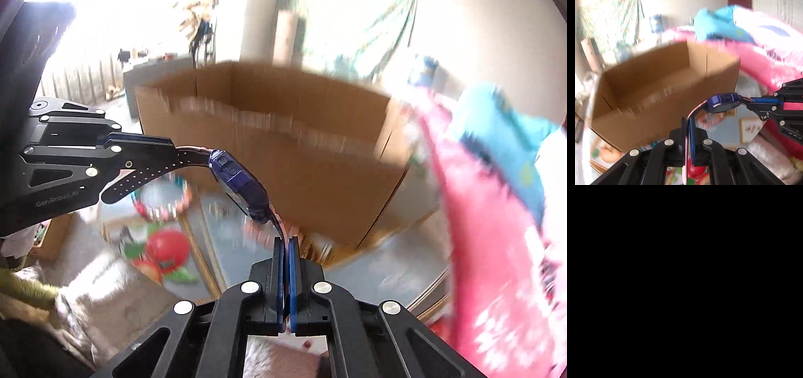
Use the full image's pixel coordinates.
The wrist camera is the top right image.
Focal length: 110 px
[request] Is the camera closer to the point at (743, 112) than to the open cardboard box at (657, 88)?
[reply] Yes.
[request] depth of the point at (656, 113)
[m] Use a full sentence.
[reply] The range from the camera to the point at (656, 113) is 0.152 meters.
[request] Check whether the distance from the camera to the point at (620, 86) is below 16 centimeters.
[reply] No.
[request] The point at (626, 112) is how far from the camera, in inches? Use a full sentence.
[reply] From the lens, the point at (626, 112) is about 4.8 inches away.
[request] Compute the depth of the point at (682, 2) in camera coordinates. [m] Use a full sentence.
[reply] Along the camera's viewing axis, the point at (682, 2) is 1.728 meters out.
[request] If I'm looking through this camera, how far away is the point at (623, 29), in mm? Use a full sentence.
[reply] The depth of the point at (623, 29) is 1515 millimeters.
